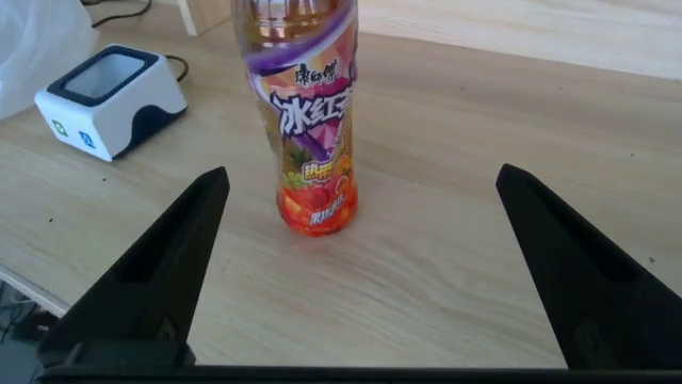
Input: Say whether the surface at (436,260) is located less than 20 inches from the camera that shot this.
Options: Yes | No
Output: Yes
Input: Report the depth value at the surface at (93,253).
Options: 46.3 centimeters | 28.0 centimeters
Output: 28.0 centimeters
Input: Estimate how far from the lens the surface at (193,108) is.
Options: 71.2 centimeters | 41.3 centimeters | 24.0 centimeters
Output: 41.3 centimeters
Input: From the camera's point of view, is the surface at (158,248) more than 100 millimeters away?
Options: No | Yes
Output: No
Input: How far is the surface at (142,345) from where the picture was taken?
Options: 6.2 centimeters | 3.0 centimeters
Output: 6.2 centimeters
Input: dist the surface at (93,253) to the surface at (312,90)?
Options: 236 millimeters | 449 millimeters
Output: 236 millimeters
